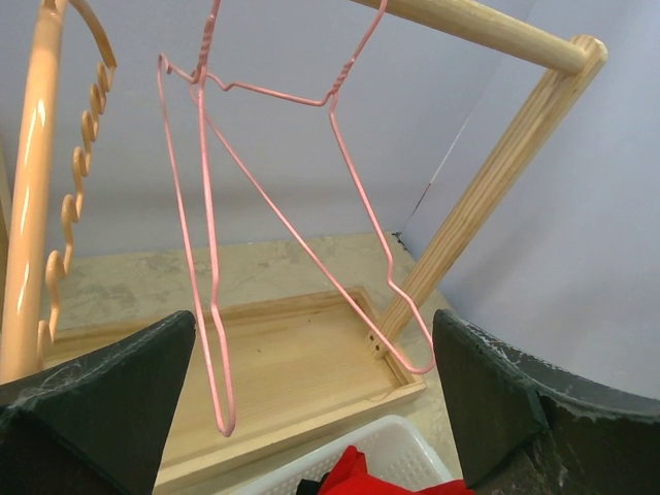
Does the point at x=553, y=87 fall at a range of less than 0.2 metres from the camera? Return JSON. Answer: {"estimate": false}
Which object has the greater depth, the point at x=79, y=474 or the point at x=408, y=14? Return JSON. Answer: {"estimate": "point at x=408, y=14"}
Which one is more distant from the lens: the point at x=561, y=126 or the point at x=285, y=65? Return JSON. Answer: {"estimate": "point at x=561, y=126"}
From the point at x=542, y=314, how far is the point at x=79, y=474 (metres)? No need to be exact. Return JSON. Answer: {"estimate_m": 0.89}
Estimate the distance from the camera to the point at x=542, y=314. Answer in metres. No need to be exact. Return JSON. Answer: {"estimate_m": 0.83}
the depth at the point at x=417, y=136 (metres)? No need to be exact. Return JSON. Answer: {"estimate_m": 0.90}
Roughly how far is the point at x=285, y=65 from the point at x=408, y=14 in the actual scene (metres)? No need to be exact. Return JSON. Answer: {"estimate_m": 0.39}
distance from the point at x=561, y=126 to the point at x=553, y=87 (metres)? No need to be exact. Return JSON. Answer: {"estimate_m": 0.38}
